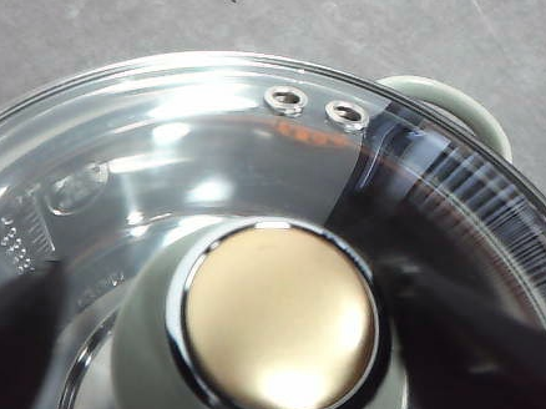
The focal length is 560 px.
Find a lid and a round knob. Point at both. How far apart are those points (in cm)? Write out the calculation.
Lid: at (127, 158), depth ≈ 21.4 cm
Round knob: at (279, 311), depth ≈ 11.4 cm
Offset in the image plane ≈ 5.6 cm
Depth offset = 21.4 - 11.4 = 10.0 cm
Total distance = √(offset in the image plane² + depth offset²) = √(5.6² + 10.0²) = 11.5 cm
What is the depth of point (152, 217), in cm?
22.6
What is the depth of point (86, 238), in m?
0.220
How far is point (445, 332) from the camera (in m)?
0.098
